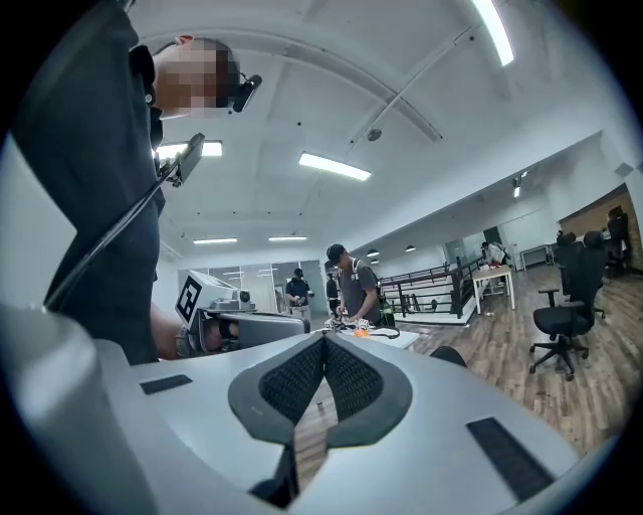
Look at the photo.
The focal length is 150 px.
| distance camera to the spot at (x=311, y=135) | 2.2 m |
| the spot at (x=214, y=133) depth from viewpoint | 1.6 m |
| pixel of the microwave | microwave not visible |
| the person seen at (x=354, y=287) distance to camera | 1.6 m |
